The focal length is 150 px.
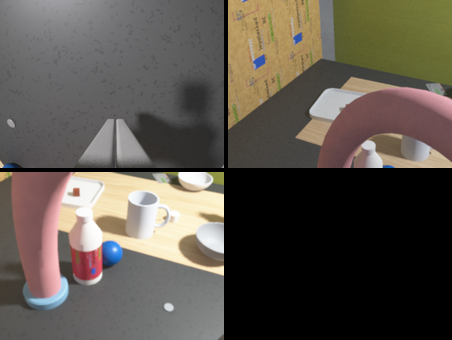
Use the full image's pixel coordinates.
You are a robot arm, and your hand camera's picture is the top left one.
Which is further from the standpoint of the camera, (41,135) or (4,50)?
(41,135)

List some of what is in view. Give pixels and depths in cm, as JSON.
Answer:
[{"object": "coin", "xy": [11, 123], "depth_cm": 22.5}]

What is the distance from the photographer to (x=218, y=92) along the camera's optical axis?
0.188 m

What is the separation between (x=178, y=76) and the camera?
7.12 inches

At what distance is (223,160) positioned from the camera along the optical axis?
0.272 m

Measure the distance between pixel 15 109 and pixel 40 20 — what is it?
15.5 centimetres

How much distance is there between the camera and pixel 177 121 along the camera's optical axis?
212 millimetres

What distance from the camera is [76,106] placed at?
0.670ft

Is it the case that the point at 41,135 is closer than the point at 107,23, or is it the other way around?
the point at 107,23

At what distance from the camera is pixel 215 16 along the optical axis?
0.471 ft

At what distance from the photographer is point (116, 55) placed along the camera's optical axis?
172 millimetres

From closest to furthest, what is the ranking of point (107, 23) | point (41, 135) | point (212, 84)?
point (107, 23)
point (212, 84)
point (41, 135)

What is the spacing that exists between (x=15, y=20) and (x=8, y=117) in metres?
0.171

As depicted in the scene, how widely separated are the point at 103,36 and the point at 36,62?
96 millimetres

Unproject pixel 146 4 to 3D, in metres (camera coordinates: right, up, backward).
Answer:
(0.038, 0.089, -0.146)

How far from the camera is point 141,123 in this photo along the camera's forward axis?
0.214 m

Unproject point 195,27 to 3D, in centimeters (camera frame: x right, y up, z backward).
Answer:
(10.2, 7.0, -15.3)

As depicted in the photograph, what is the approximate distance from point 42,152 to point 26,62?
18.7 cm
